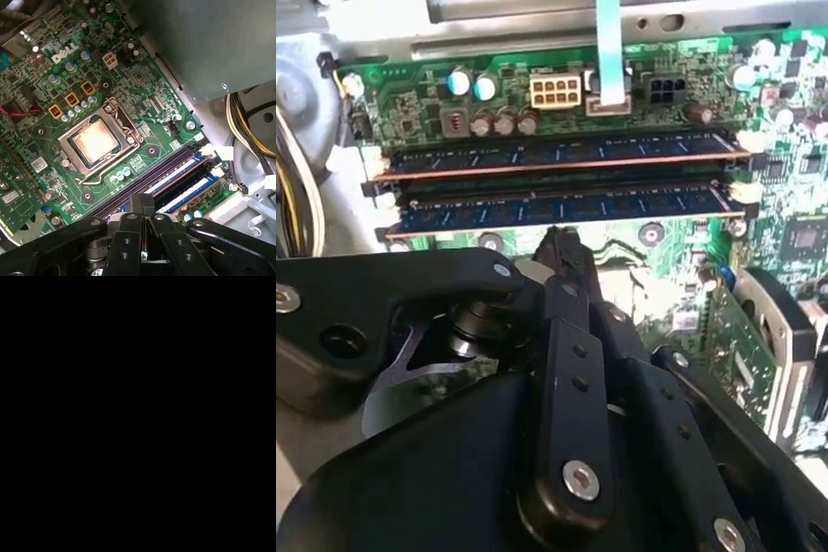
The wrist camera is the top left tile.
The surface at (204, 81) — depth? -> Estimated at 17.0 cm.
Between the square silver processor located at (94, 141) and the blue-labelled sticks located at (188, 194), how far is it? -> 9.4 cm
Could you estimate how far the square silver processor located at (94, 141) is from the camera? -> Somewhere near 20.7 cm.
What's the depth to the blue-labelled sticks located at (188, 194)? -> Roughly 19.4 cm from the viewpoint.
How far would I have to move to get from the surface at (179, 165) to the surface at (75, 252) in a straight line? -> I get 13.1 cm.
